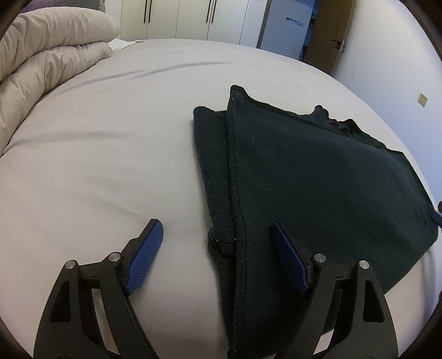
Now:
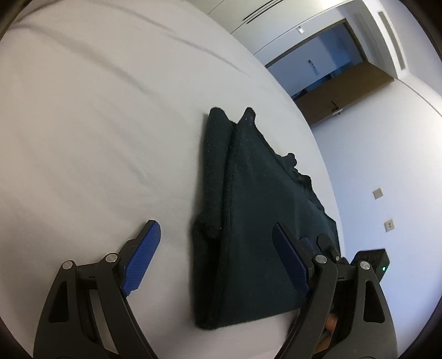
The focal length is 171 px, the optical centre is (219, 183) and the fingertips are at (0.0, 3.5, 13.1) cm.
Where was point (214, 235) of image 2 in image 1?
[228, 250]
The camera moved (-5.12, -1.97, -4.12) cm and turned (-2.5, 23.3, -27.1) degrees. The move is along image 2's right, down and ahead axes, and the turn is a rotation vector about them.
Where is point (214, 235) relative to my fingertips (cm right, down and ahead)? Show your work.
Same point in image 1: (228, 250)
Lens distortion: small
Corrected for the turn = (228, 250) rotated by (2.5, -23.3, 27.1) degrees = (125, 227)
Shift in x = 125 - 214 = -89 px
Pixels from centre = 125 - 219 = -94 px
Depth = (focal length * move right - pixels from centre * move ahead) / shift = (171 * (-5.12) - (-94) * (-4.12)) / (-89) = (-875.52 - 387.28) / (-89) = -1262.8 / (-89) = 14.2 cm
Right of the camera: about -0.4 cm
Down from the camera: about 4.5 cm
Offset = (right, down, depth) - fingertips = (-0.4, 4.5, 14.2) - (0.0, 3.5, 13.1) = (-0.4, 1.0, 1.1) cm
Between the fingers? maybe
